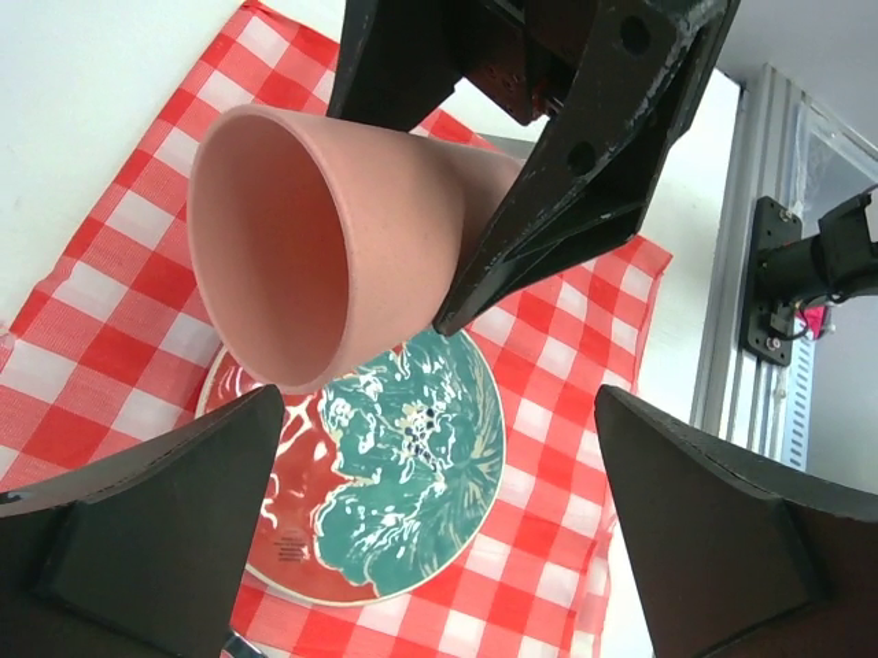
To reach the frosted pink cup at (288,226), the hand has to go left.
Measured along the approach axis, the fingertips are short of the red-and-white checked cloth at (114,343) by 12.4 centimeters.
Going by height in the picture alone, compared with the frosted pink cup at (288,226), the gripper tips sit lower.
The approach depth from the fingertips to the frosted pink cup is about 7.7 centimeters.
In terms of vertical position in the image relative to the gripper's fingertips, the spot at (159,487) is further down.
